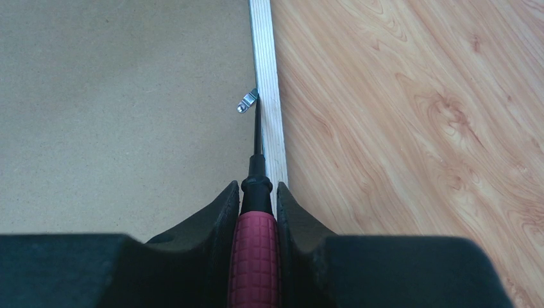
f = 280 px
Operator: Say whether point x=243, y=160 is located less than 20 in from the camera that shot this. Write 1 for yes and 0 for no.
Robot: 1
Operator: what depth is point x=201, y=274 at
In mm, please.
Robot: 69 mm
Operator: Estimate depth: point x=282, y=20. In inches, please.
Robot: 9 in
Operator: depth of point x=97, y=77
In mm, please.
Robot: 202 mm
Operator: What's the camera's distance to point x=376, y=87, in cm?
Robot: 23 cm
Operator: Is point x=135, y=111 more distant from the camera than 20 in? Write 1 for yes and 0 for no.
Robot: 0
